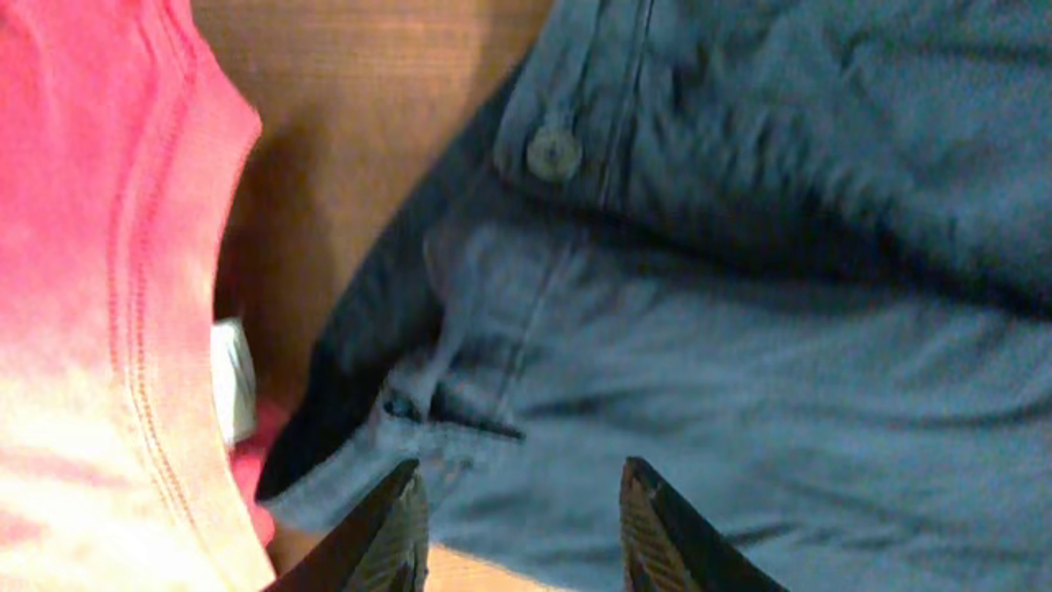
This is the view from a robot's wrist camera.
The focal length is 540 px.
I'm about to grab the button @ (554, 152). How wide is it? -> 1.9 cm
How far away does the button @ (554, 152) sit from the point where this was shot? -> 18.3 cm
